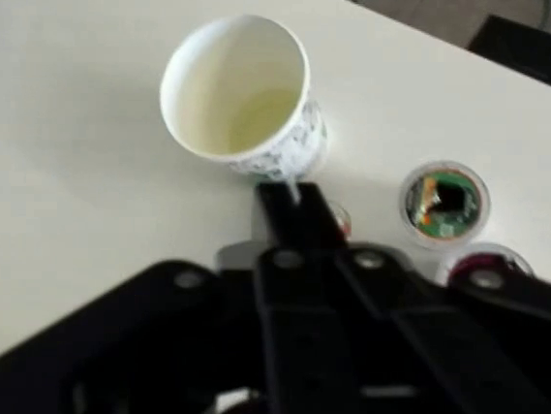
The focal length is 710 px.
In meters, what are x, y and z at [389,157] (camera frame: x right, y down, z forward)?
(0.072, -0.033, 0.481)

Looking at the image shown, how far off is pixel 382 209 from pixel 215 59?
0.473 feet

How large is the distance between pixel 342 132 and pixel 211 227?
0.366 ft

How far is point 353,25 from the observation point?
0.509 m

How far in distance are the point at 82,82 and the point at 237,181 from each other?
0.551 ft

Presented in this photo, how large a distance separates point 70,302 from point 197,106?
0.190 metres

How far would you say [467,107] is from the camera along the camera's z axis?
18.69 inches

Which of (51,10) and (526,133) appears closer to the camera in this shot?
(526,133)

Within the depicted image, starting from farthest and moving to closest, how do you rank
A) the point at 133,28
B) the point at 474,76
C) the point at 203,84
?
the point at 133,28 → the point at 474,76 → the point at 203,84

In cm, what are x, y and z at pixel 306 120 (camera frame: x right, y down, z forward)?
(1.6, -4.9, 40.6)

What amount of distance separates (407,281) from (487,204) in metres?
0.301

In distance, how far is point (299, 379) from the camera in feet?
0.302

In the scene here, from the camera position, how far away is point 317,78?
50.8cm

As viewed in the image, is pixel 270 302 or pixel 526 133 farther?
pixel 526 133

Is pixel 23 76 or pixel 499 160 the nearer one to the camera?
pixel 499 160

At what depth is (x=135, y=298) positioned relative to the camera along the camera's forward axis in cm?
11.4

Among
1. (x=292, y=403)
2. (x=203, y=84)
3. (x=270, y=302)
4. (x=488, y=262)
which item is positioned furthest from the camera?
(x=203, y=84)

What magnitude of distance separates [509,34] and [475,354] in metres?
1.236

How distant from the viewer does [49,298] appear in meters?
0.531

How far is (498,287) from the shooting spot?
0.414 ft

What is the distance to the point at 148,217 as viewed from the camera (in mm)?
522

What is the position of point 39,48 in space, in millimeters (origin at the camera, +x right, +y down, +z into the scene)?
(-205, -138, 591)

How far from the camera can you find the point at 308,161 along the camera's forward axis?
0.458 m
